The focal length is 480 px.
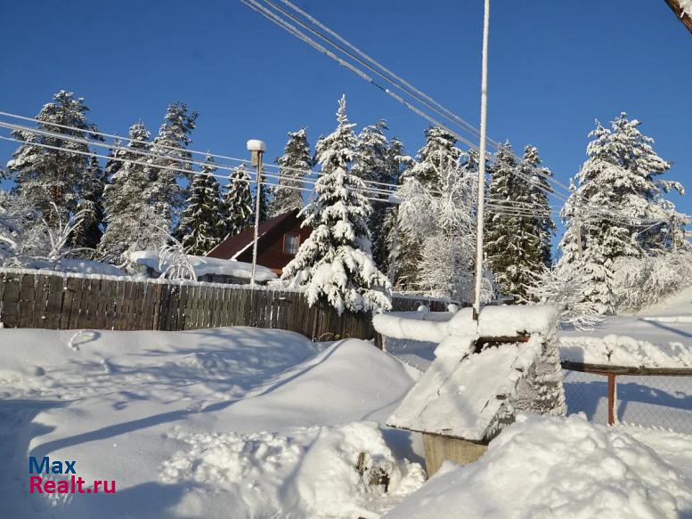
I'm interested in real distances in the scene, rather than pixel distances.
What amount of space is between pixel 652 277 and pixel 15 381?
30389 millimetres

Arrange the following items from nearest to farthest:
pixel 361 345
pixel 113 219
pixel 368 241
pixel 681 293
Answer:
pixel 361 345
pixel 368 241
pixel 681 293
pixel 113 219

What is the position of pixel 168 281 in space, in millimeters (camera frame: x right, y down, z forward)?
(-5162, 648, 14042)

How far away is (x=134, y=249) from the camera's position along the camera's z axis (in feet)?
114

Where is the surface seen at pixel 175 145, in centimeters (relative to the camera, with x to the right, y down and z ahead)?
(-1452, -974, 4116)

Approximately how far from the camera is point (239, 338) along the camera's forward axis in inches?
539

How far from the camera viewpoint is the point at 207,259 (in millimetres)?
27772

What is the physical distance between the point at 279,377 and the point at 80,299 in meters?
6.10

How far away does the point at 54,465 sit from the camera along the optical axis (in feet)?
16.6

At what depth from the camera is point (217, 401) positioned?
8108 millimetres

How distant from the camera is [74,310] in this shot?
12335 mm

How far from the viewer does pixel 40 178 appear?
36.2 metres

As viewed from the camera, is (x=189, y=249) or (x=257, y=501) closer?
(x=257, y=501)

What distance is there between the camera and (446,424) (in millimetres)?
5290

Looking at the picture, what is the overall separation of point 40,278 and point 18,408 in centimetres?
560

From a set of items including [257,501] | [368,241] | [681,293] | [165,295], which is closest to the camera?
[257,501]

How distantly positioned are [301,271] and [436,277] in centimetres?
1382

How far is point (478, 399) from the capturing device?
211 inches

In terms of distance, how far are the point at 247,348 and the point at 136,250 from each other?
25.0 metres

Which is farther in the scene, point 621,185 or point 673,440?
point 621,185

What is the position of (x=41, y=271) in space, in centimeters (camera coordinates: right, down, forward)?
(-757, 31, 1200)

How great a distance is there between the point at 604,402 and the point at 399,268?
2698 centimetres

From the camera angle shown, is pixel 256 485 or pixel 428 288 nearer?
pixel 256 485
